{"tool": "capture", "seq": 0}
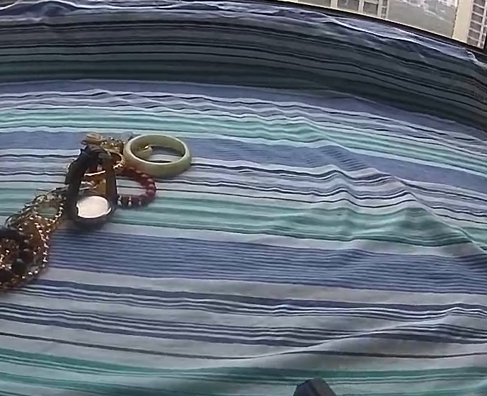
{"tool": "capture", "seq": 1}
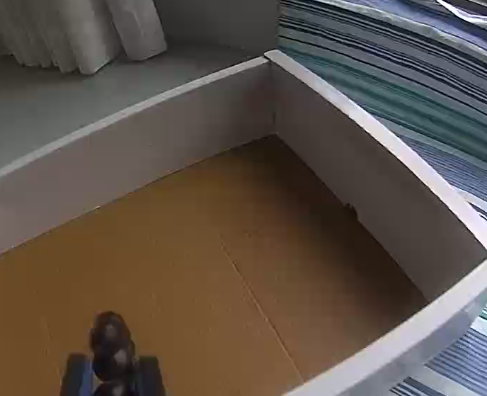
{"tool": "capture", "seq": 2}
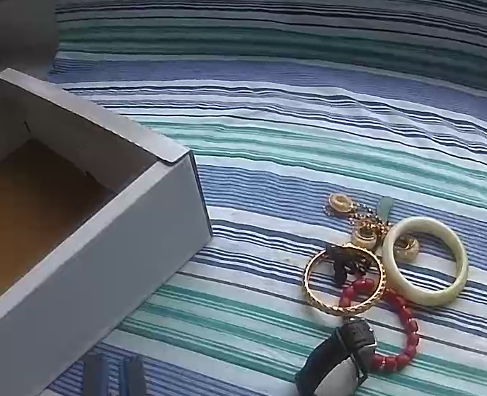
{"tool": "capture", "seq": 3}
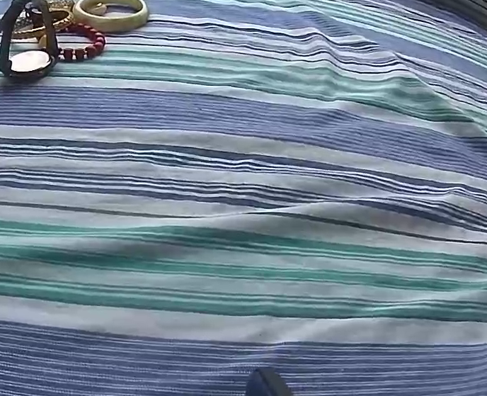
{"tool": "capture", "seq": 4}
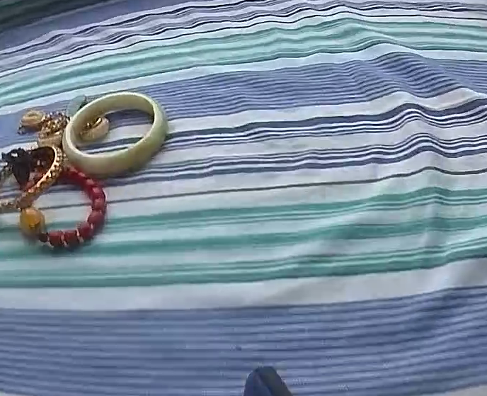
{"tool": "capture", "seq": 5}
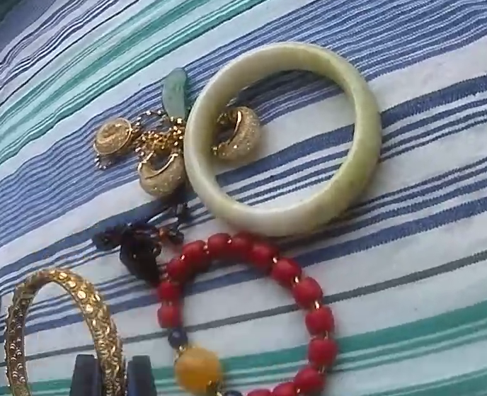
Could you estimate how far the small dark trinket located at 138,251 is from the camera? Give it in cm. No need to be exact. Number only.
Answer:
17
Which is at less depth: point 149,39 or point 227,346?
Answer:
point 227,346
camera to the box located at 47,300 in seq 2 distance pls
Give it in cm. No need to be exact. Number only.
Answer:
26
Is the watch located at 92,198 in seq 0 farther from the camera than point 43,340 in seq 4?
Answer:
yes
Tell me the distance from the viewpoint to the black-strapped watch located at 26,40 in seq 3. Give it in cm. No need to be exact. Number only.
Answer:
36
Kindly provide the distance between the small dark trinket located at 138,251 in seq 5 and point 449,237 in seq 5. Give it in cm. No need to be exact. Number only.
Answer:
12
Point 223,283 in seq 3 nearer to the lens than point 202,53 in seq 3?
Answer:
yes
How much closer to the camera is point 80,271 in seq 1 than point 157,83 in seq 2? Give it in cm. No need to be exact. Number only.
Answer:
17
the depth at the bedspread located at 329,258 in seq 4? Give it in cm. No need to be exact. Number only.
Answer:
23
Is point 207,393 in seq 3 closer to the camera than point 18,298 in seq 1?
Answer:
yes
